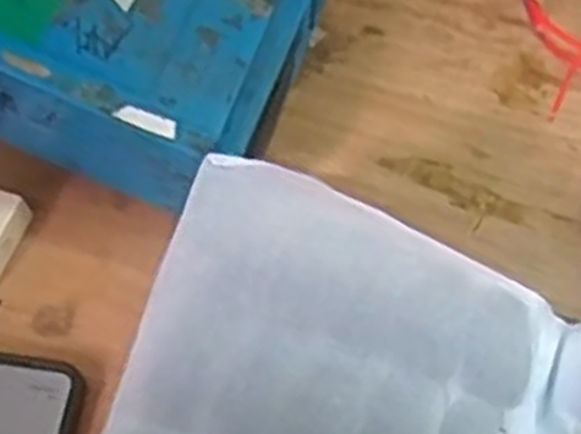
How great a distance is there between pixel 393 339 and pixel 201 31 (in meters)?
0.216

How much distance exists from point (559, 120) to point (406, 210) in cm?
12.3

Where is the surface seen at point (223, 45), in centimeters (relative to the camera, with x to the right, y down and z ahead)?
(-3.6, -9.3, 55.7)

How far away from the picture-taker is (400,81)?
2.142ft

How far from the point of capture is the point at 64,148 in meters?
0.573

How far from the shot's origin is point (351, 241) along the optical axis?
447mm

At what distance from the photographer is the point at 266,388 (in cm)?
43.3

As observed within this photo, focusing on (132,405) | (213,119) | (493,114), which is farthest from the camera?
(493,114)

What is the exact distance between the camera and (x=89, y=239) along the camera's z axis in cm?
61.2

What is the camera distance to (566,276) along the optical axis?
1.858 ft

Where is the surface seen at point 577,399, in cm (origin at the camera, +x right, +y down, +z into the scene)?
(13.7, 8.6, 44.7)

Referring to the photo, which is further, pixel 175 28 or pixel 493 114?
pixel 493 114

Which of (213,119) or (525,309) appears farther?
(213,119)

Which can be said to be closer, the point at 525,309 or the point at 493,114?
the point at 525,309

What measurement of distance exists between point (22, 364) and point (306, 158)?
0.210 meters

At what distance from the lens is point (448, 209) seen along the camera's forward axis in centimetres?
60.0

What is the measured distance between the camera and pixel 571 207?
59.3 centimetres

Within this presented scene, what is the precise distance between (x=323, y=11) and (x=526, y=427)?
0.345m

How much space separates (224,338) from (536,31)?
34.7cm

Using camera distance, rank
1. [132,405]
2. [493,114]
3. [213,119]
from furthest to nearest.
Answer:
[493,114] → [213,119] → [132,405]

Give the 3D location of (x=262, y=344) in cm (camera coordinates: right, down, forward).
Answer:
(-1.2, 5.7, 43.5)

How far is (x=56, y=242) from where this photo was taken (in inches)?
23.98

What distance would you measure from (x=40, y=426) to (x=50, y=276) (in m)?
0.097
